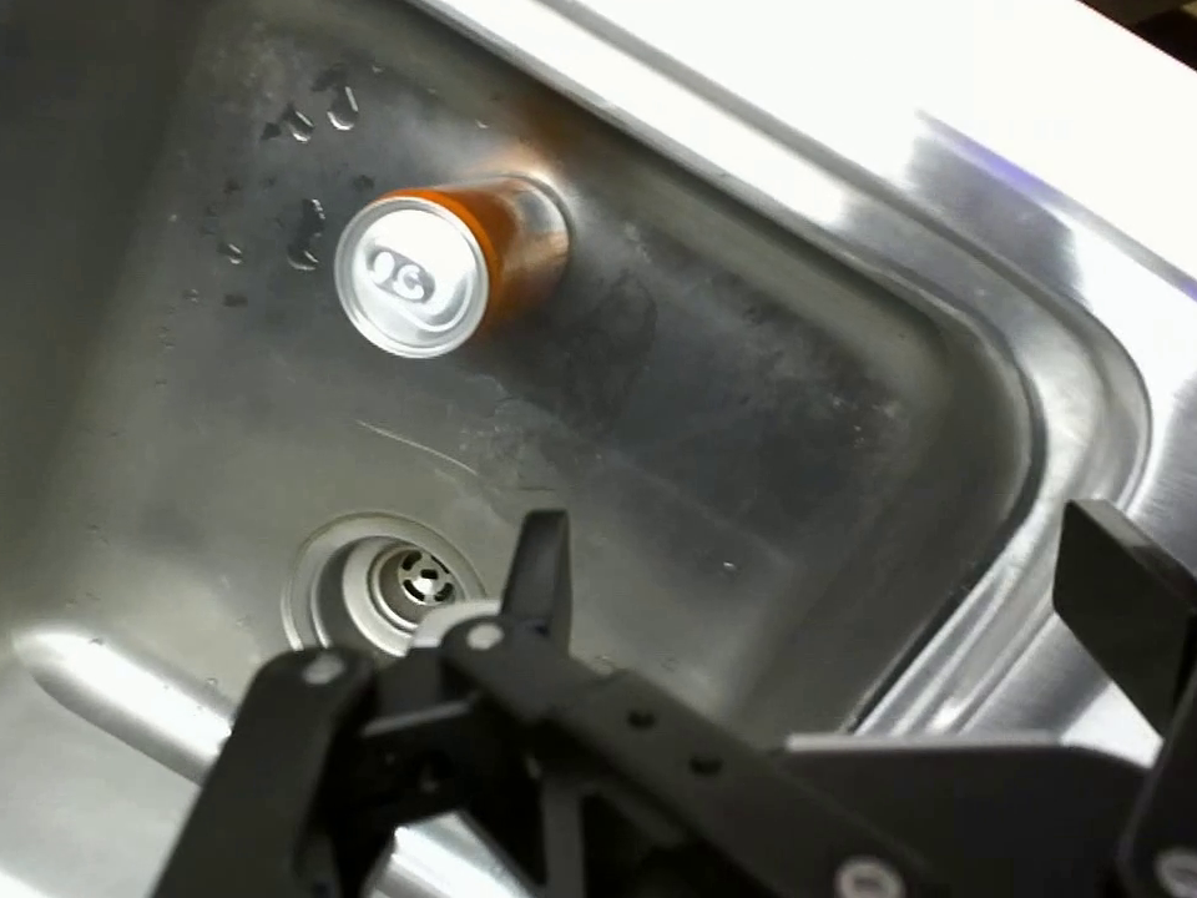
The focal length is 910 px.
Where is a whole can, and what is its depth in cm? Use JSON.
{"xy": [518, 248], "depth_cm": 32.6}
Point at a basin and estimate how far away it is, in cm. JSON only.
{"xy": [711, 373], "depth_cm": 40.3}
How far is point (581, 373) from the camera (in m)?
0.415
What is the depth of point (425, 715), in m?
0.106
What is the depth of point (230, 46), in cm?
38.1
